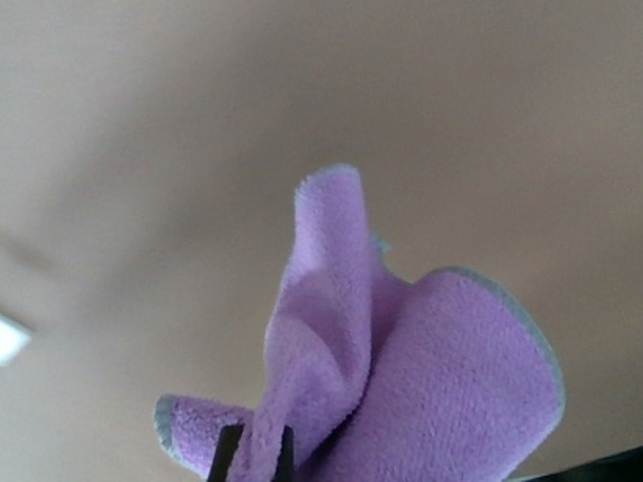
Depth reading at the spot at pixel (x=79, y=373)?
Roughly 72.6 cm from the viewpoint.
Say how far the towel near (x=404, y=357) is from the spot at pixel (x=473, y=340).
roughly 2.3 cm
What depth would a depth sensor at the camera report for the spot at pixel (x=83, y=93)?
The spot at pixel (x=83, y=93) sits about 50.2 cm away.
